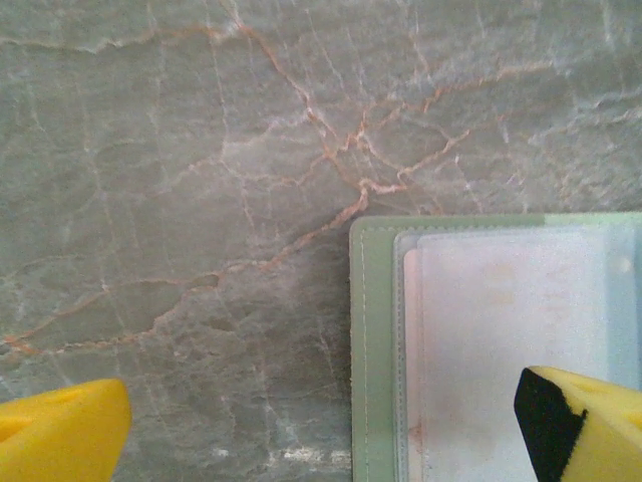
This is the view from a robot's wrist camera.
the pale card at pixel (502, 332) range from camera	4.4 inches
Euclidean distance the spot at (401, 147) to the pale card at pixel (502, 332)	2.5 inches
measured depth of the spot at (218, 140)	4.9 inches
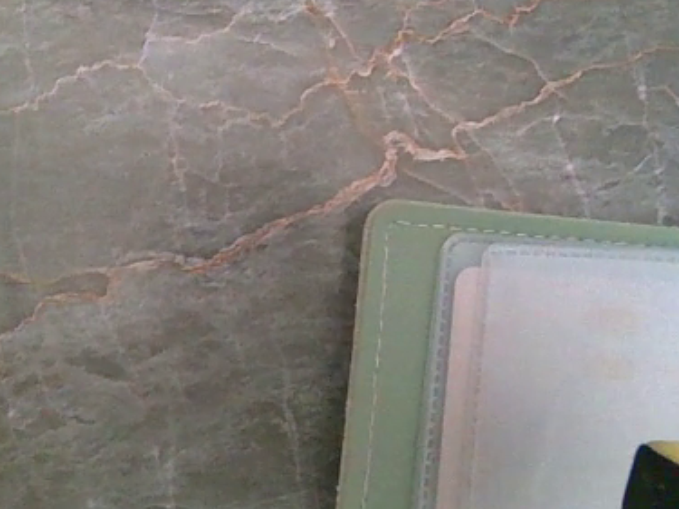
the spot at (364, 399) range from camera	4.6 inches
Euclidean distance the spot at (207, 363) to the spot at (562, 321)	2.3 inches
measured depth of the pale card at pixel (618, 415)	4.9 inches
